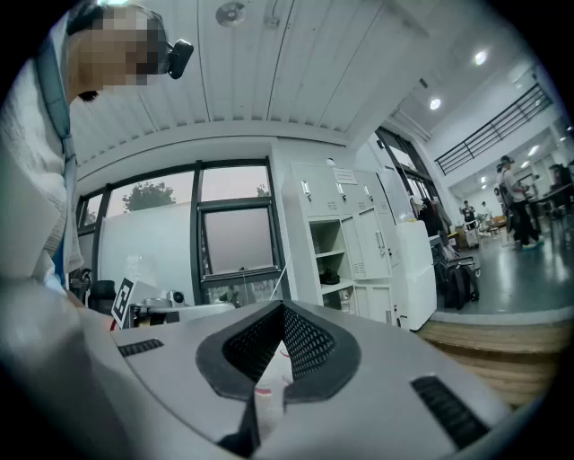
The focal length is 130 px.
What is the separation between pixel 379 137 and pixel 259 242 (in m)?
3.88

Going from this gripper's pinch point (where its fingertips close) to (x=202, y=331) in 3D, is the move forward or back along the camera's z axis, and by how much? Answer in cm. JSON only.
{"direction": "back", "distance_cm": 4.8}

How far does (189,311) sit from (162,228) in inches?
70.03

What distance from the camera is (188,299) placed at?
1.17 meters

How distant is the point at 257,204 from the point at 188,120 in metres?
1.37

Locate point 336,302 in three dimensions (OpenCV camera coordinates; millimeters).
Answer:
(411, 565, 955)

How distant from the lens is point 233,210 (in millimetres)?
1550

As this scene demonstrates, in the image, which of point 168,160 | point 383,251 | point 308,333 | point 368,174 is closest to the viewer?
point 308,333

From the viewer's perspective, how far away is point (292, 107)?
133.2cm

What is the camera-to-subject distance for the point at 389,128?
2896 millimetres

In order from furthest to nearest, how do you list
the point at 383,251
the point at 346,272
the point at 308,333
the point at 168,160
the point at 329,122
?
1. the point at 329,122
2. the point at 168,160
3. the point at 346,272
4. the point at 383,251
5. the point at 308,333

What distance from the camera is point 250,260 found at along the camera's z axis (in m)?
1.49

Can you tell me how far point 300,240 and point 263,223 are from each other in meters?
0.79

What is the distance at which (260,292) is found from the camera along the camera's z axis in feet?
4.55

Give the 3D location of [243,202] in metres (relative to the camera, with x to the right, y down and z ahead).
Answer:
(-0.469, -0.318, 1.506)

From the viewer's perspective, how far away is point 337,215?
91.0 centimetres

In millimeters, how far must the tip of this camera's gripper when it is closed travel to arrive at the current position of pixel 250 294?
1454

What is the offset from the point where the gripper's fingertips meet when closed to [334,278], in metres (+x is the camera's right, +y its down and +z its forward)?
(0.324, 0.252, 0.706)

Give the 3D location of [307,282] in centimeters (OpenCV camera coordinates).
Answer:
(15.3, 35.0, 87.0)

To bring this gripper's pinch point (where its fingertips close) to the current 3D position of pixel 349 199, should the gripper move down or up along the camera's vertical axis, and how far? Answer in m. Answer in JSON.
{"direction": "up", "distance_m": 0.286}

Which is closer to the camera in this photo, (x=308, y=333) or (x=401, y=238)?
(x=308, y=333)

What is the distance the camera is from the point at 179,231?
1.32 metres

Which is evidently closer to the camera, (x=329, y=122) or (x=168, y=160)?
(x=168, y=160)

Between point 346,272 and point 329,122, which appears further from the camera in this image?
point 329,122

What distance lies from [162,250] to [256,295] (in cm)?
118.7

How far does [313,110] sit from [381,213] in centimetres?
151.4

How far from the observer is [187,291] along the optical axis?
118.9 cm
